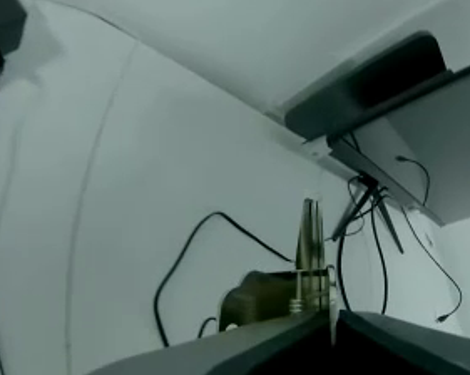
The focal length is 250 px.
Which has the larger depth value, pixel (228, 265) or pixel (231, 81)?
pixel (231, 81)
whether pixel (215, 191) is farther from the viewer than pixel (415, 106)
Yes or no?
yes
Please report the distance between the lens and pixel (447, 102). Give it in centimetres.
16.7 cm
Check whether the distance from the camera to pixel (114, 158) exceeds 10 cm. Yes or no?
yes
For this image, is pixel (387, 61) less than 35 cm away from the camera? Yes or no?
yes
need distance pixel (387, 61) to pixel (228, 265)
Give it in centimetres.
28.9 cm
